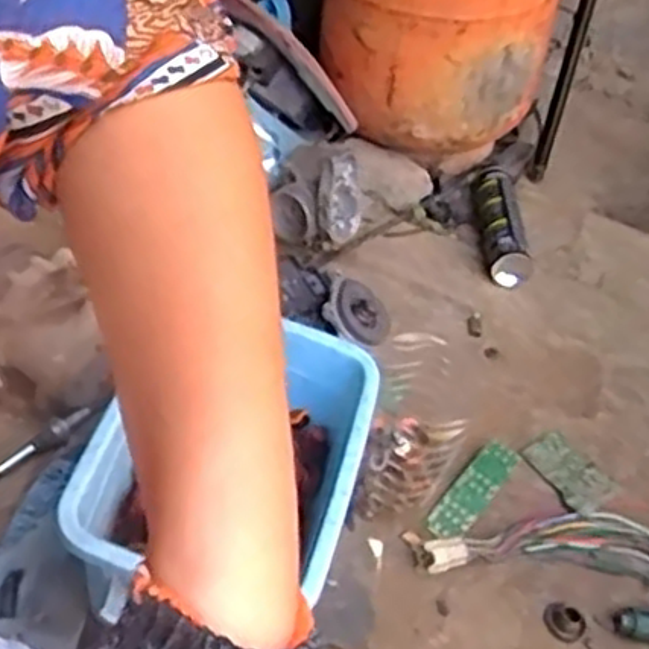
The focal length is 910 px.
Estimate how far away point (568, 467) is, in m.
0.93
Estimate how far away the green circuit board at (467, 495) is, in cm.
89.3
